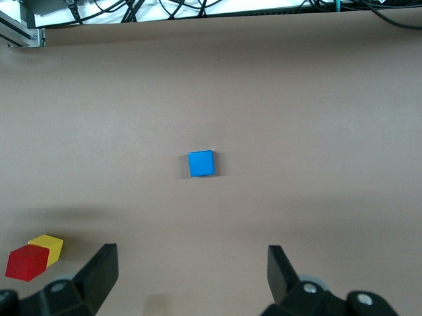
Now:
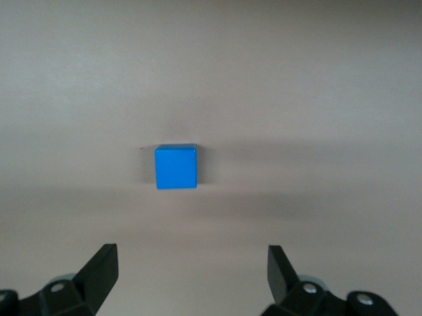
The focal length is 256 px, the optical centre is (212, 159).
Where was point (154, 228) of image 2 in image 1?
[191, 208]
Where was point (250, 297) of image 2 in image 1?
[263, 257]
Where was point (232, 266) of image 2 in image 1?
[246, 232]
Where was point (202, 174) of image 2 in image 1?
[219, 169]
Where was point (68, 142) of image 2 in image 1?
[137, 157]
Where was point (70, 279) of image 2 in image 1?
on the gripper
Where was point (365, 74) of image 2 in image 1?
[314, 95]
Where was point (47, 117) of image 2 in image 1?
[125, 144]
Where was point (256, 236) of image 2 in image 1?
[260, 209]
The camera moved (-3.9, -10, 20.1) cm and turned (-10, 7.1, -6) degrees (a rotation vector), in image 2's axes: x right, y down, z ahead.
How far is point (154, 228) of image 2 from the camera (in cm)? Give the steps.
Same point in image 1: (191, 208)
Lens distortion: small
Corrected for the turn = (191, 208) rotated by (10, -7.1, 6) degrees = (156, 159)
Shift in y = 159 − 228 = -69 px
Pixels from centre = 159 − 159 = 0 px
Depth = (focal length × move down − pixels from centre × move ahead) ÷ shift = (256 × (-10) − 0 × 20.1) ÷ (-69) = (-2560 − 0) ÷ (-69) = -2560 ÷ (-69) = 37.1 cm
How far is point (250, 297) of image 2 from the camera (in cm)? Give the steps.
Same point in image 1: (263, 257)
Lens distortion: small
Corrected for the turn = (263, 257) rotated by (10, -7.1, 6) degrees = (221, 210)
Shift in y = 210 − 297 = -87 px
Pixels from centre = 210 − 159 = 51 px
Depth = (focal length × move down − pixels from centre × move ahead) ÷ shift = (256 × (-10) − 51 × 20.1) ÷ (-87) = (-2560 − 1025.1) ÷ (-87) = -3585.1 ÷ (-87) = 41.2 cm
